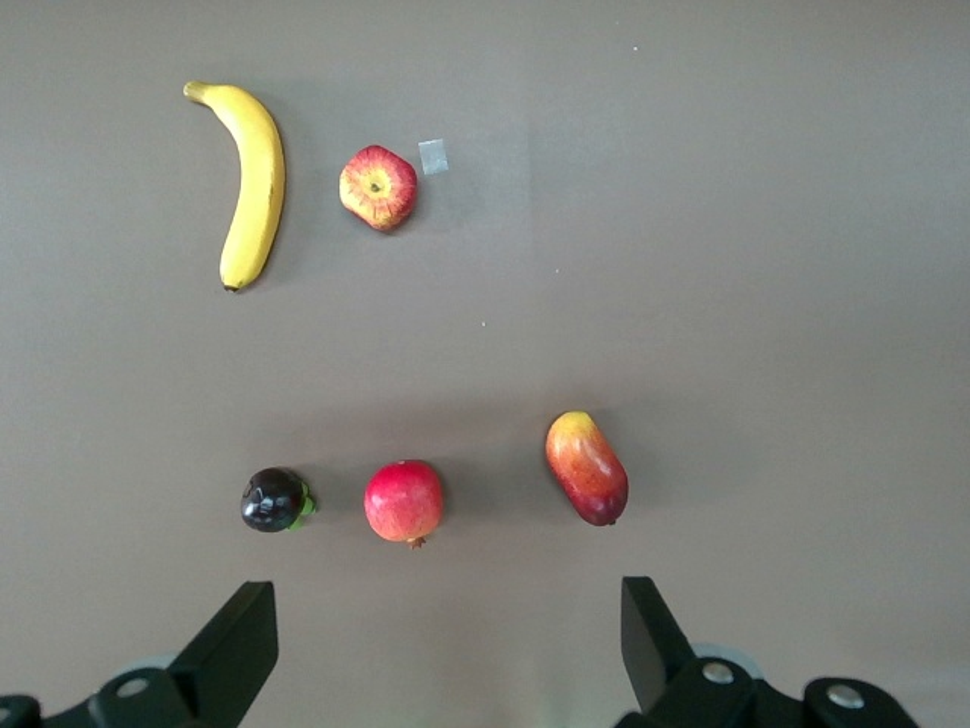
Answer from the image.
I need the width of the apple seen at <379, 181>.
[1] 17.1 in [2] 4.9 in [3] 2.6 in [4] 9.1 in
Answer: [3]
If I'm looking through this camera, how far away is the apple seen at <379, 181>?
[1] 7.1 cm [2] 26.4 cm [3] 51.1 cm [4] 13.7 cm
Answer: [3]
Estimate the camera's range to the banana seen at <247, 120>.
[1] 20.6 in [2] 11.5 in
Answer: [1]
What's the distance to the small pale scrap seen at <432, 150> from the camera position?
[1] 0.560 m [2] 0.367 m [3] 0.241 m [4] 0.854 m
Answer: [1]
